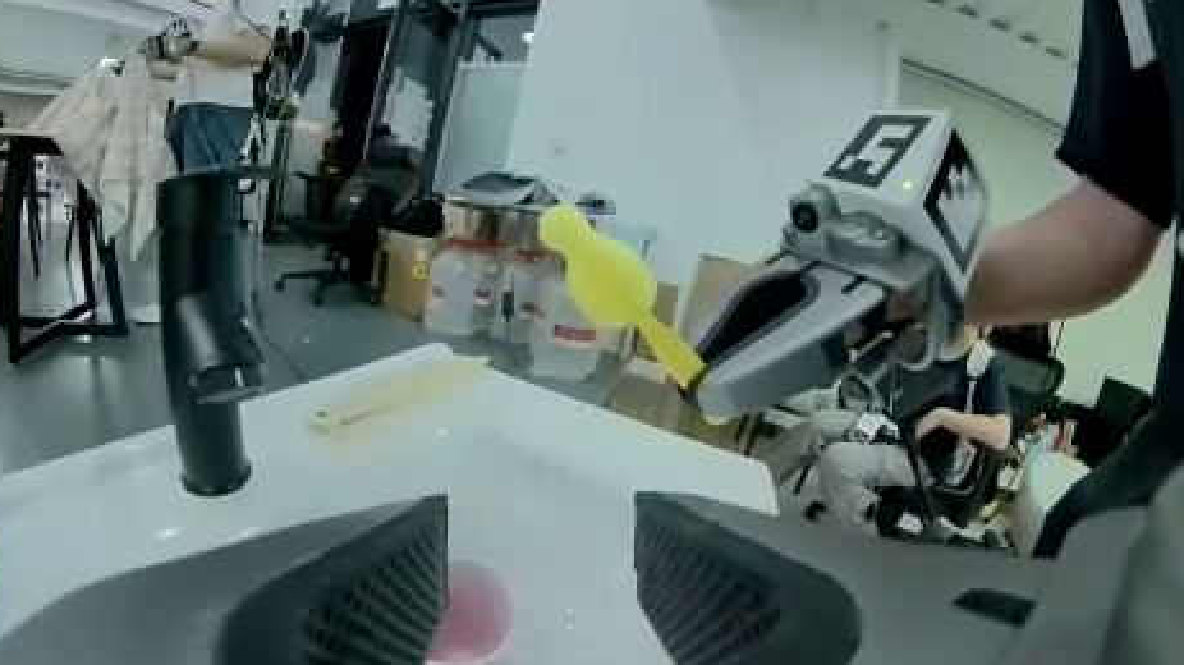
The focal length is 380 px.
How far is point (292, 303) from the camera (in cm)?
192.8
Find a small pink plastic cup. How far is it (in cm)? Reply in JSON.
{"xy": [479, 620], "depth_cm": 16.8}
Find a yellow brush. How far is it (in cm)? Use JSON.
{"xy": [609, 280], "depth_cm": 14.7}
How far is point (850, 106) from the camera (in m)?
1.776
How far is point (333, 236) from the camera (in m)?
2.162
